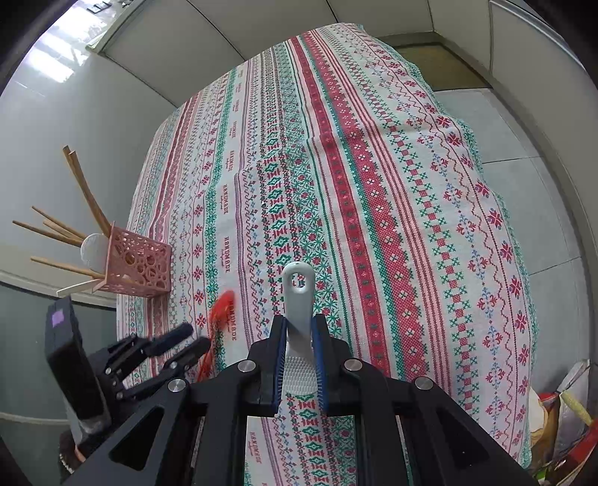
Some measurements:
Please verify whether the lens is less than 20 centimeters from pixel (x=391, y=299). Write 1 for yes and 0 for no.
1
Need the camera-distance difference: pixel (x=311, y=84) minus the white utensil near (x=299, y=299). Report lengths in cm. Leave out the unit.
14.4
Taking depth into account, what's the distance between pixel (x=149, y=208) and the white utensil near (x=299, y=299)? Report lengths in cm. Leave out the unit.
40.3
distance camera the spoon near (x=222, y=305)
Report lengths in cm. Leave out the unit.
23.3
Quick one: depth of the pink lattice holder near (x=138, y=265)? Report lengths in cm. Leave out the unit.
23.8
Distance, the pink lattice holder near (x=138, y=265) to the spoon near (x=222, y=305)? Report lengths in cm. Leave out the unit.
12.8
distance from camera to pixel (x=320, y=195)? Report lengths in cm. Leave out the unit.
21.0
